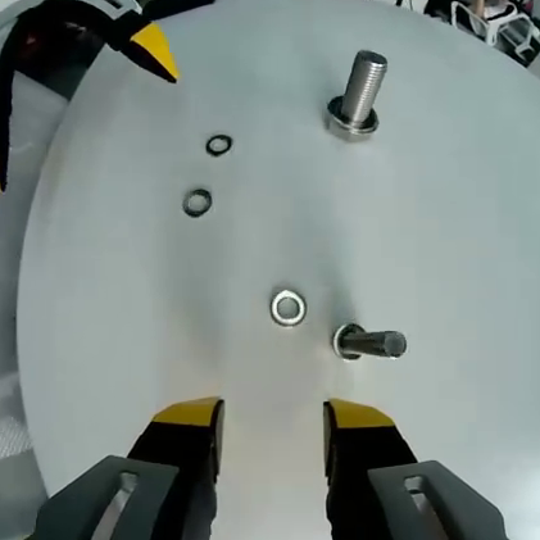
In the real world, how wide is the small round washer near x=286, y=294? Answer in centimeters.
1.8cm.
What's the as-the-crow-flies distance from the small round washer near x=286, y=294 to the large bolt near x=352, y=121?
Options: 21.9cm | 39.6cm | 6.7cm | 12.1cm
12.1cm
